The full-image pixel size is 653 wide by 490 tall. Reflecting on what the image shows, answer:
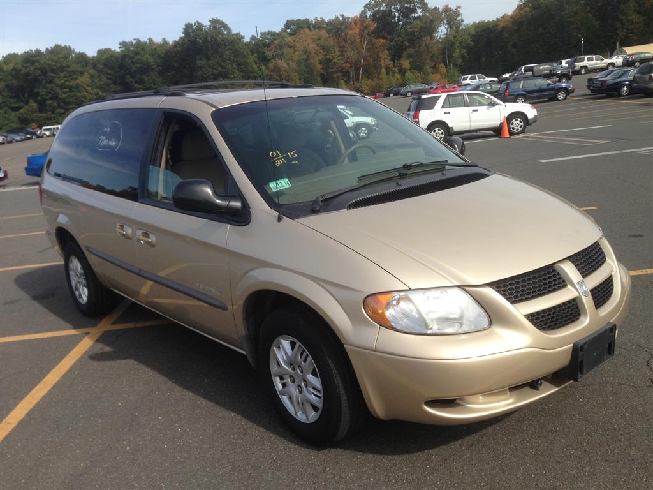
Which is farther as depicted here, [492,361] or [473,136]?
[473,136]

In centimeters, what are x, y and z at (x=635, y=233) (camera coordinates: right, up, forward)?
(339, 12, 663)

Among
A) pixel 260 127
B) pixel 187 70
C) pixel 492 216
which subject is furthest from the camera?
pixel 187 70

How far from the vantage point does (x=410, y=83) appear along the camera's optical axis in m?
78.6

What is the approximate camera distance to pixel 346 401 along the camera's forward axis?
2.92 metres

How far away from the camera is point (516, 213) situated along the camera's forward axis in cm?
326

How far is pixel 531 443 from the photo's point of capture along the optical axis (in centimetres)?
302

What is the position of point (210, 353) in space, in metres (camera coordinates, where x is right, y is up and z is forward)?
(-0.88, -0.83, 4.59)

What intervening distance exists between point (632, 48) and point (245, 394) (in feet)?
249

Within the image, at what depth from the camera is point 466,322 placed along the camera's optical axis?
2646 millimetres

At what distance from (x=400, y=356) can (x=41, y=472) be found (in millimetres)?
2097

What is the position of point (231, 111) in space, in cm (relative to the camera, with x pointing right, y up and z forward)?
(-60, 84, 381)

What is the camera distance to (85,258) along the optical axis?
5.29 m

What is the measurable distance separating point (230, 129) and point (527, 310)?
6.75ft

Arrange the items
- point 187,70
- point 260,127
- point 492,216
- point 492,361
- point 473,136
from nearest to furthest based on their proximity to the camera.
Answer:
point 492,361 < point 492,216 < point 260,127 < point 187,70 < point 473,136

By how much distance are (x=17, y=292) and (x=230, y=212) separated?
184 inches

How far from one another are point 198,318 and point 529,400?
2120mm

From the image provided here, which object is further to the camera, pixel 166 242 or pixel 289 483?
pixel 166 242

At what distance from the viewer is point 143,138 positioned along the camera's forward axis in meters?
4.31

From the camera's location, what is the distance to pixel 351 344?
108 inches

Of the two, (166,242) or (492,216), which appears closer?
(492,216)

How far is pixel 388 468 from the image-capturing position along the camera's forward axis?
294 cm

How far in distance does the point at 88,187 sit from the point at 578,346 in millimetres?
3904
